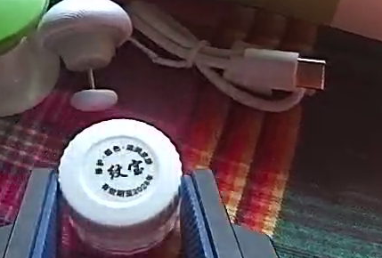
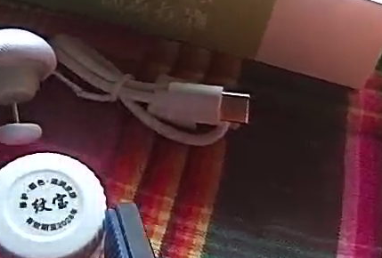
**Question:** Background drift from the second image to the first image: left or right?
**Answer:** right

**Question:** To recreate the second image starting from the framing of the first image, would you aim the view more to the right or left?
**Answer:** right

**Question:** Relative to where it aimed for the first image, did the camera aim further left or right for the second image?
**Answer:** right

